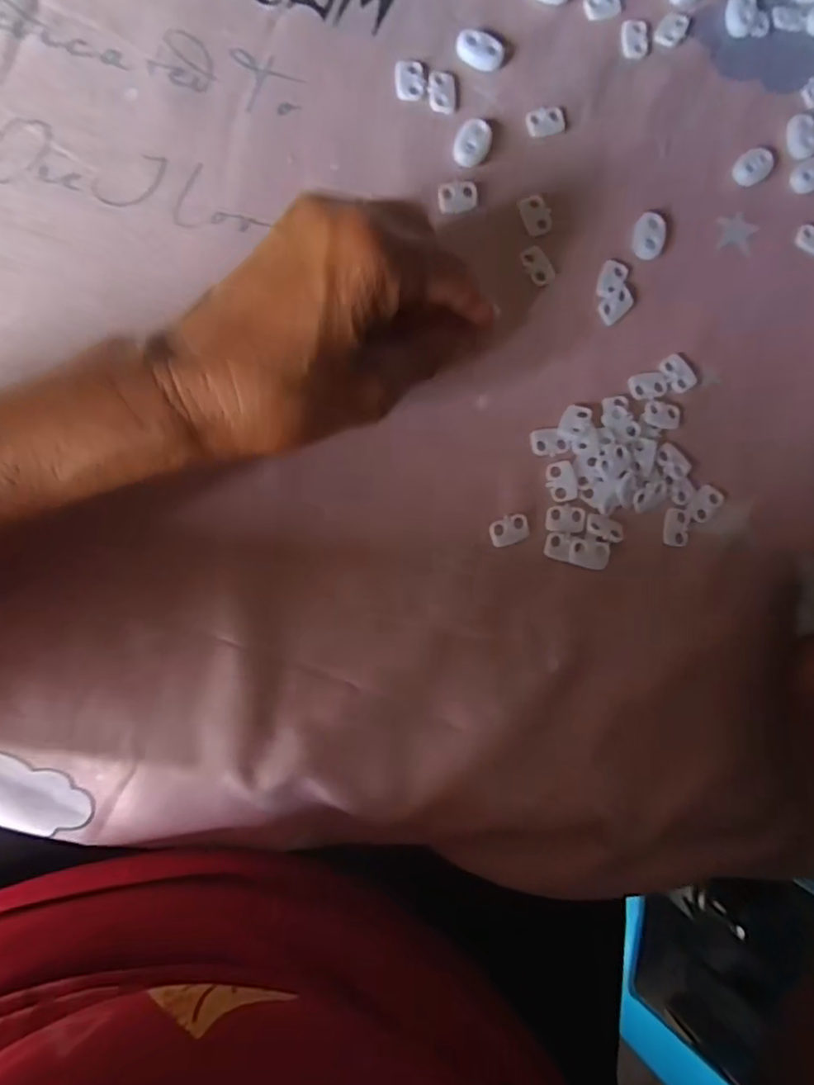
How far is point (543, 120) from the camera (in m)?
0.286
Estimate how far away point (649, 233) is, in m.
0.290
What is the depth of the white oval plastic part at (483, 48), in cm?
28.3
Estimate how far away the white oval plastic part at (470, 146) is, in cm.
28.0
